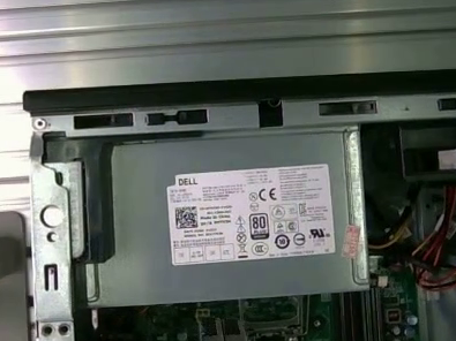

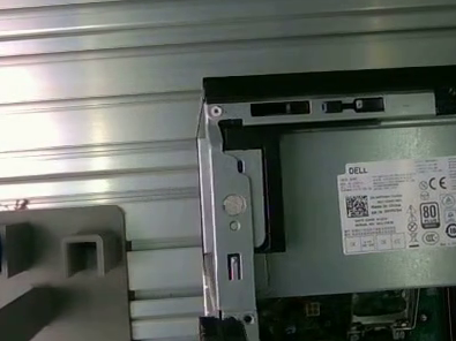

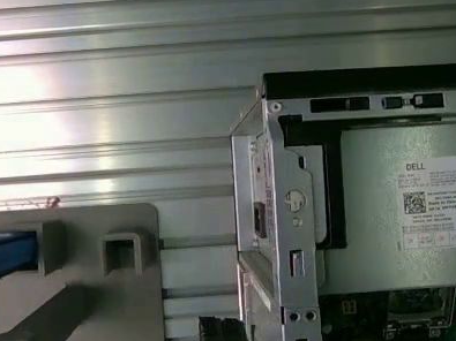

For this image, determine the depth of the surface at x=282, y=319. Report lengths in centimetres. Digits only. 19.8
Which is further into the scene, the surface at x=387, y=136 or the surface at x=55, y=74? surface at x=55, y=74
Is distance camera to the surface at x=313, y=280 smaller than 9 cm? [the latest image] no
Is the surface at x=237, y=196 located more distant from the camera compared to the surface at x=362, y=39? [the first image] no
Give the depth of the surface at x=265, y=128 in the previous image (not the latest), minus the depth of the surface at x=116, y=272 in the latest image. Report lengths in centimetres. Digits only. -15.1
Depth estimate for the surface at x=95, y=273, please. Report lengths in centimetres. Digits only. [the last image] 35.5
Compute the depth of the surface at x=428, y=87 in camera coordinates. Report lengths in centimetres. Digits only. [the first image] 21.7
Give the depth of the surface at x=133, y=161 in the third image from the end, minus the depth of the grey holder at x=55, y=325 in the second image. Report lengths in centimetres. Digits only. -14.0
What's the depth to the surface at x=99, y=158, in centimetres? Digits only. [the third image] 36.4
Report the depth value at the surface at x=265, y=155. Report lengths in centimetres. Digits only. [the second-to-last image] 20.4
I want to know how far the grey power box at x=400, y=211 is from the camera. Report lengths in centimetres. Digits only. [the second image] 22.0
